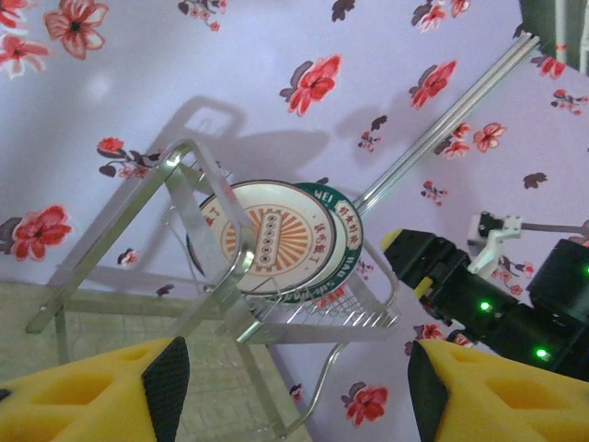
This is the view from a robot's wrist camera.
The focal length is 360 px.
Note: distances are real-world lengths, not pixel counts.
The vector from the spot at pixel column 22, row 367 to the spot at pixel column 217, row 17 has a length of 54.7 cm.
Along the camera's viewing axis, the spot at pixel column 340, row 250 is 47.6 cm out.
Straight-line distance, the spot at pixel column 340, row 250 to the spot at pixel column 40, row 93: 41.0 cm.
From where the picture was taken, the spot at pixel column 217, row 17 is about 46.2 cm away.
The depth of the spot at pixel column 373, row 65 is 64.2 cm.
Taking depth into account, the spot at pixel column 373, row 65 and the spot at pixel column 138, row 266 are 57.9 cm apart.
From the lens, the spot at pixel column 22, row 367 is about 50.2 cm away.
